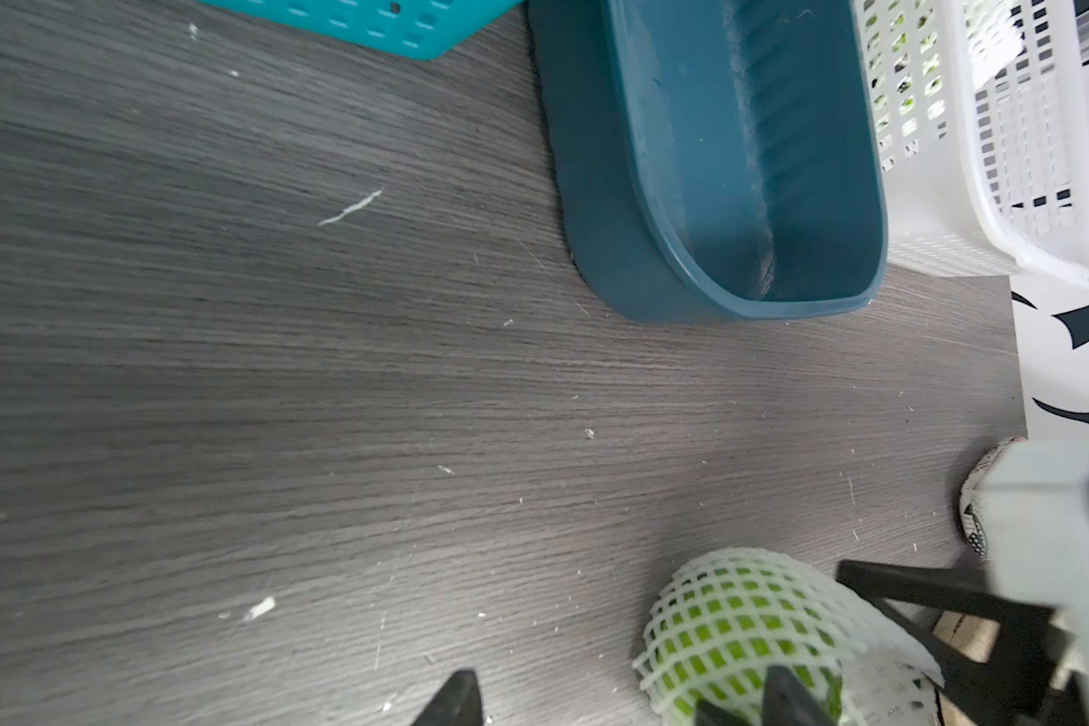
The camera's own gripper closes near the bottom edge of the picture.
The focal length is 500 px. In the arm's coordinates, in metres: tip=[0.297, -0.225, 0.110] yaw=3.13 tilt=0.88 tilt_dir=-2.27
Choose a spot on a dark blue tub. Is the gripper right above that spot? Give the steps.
Dark blue tub: at (706, 96)
Spot straight below the gripper: (441, 615)
Error right in the picture ≈ 0.125 m
Error up in the picture ≈ 0.237 m
Picture right, in the arm's axes = (cos(yaw), sin(yaw)) = (cos(3.13), sin(3.13)) = (-1.000, 0.012)
Picture up, in the arm's axes = (-sin(yaw), cos(yaw)) = (-0.012, -1.000)
Move = error right × picture right + error up × picture up = 0.125 × (-1.000, 0.012) + 0.237 × (-0.012, -1.000) = (-0.128, -0.235) m
New position = tip + move = (0.297, -0.225) + (-0.128, -0.235) = (0.169, -0.460) m
Distance to move = √((-0.128)² + (-0.235)²) = 0.268 m
Lined up (within 0.02 m)? 0.268 ≥ 0.02, so no
